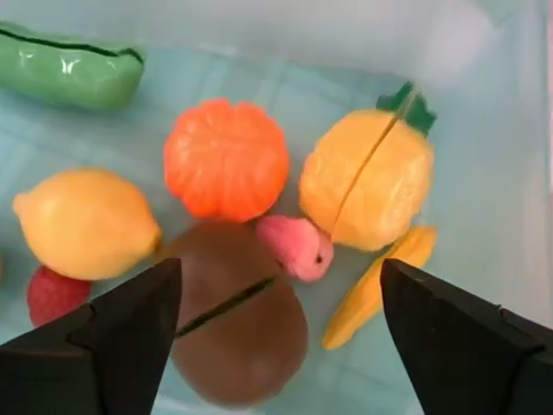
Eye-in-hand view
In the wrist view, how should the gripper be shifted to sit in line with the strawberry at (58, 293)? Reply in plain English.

The gripper is lined up with the strawberry at (58, 293) once it moves 0.086 meters to the left and 0.025 meters down.

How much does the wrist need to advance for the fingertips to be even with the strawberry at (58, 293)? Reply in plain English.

The approach depth from the fingertips to the strawberry at (58, 293) is about 0.030 meters.

